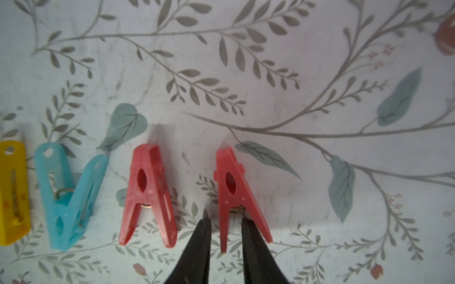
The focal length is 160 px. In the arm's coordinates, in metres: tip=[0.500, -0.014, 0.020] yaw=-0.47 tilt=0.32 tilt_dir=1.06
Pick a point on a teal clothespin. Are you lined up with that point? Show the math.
Teal clothespin: at (68, 201)
Going straight down, the gripper lands at: (226, 229)
Error right in the image ≈ -0.087 m
Error up in the image ≈ 0.019 m
Image right, in the arm's axes = (cos(yaw), sin(yaw)) = (cos(-0.47), sin(-0.47)) = (0.892, -0.453)
Image up, in the arm's axes = (-sin(yaw), cos(yaw)) = (0.453, 0.892)
Move = error right × image right + error up × image up = -0.087 × (0.892, -0.453) + 0.019 × (0.453, 0.892) = (-0.069, 0.056) m
Goal = tip + move = (0.500, -0.014) + (-0.069, 0.056) = (0.431, 0.042) m
Distance to move = √((-0.069)² + 0.056²) = 0.089 m
Lined up (within 0.02 m)? 0.089 ≥ 0.02, so no
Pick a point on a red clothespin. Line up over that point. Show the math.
Red clothespin: at (234, 191)
Going straight down, the gripper lands at: (226, 229)
Error right in the image ≈ 0.004 m
Error up in the image ≈ 0.026 m
Image right, in the arm's axes = (cos(yaw), sin(yaw)) = (cos(-0.47), sin(-0.47)) = (0.892, -0.453)
Image up, in the arm's axes = (-sin(yaw), cos(yaw)) = (0.453, 0.892)
Move = error right × image right + error up × image up = 0.004 × (0.892, -0.453) + 0.026 × (0.453, 0.892) = (0.015, 0.021) m
Goal = tip + move = (0.500, -0.014) + (0.015, 0.021) = (0.515, 0.007) m
Distance to move = √(0.015² + 0.021²) = 0.026 m
Lined up to begin with (within 0.02 m)? 0.026 ≥ 0.02, so no
